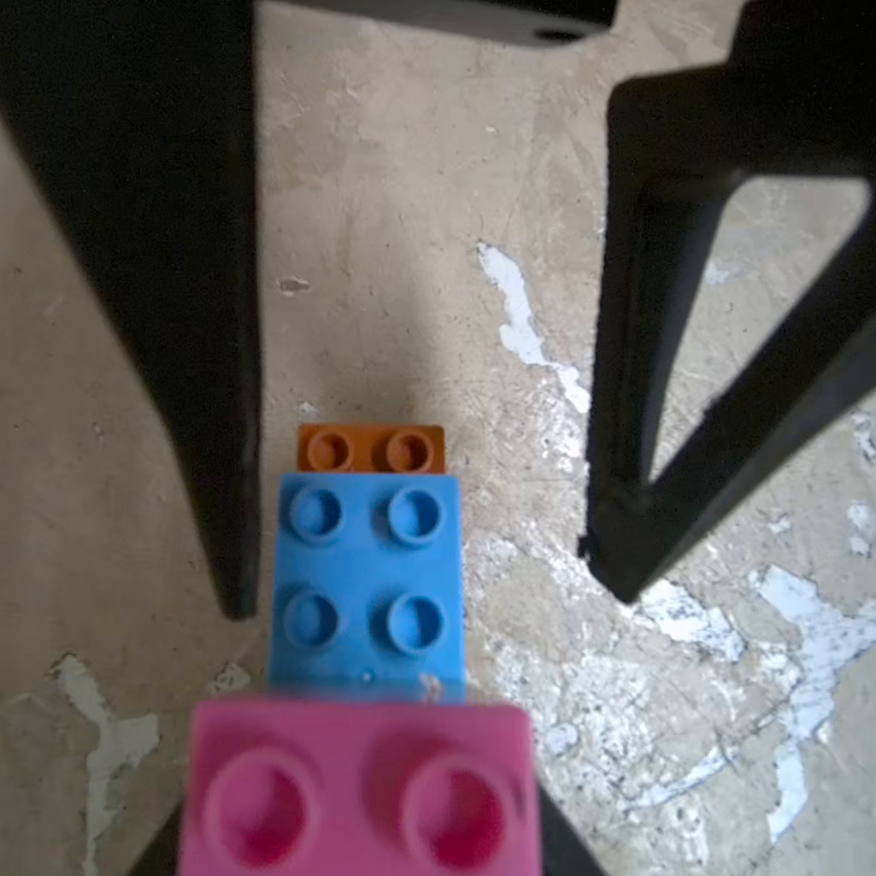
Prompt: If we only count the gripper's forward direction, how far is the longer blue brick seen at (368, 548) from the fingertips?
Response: Roughly 20 millimeters

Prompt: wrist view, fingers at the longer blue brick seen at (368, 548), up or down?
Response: Up

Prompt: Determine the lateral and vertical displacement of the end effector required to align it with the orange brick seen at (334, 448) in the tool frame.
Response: 7 millimeters to the left, 40 millimeters up

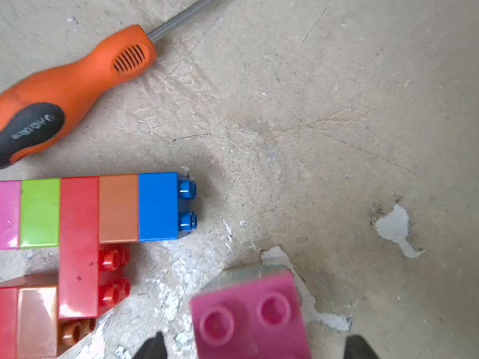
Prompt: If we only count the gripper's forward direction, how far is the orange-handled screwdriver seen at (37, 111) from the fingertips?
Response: Roughly 100 millimeters

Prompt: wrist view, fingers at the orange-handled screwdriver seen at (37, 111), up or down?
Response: Up

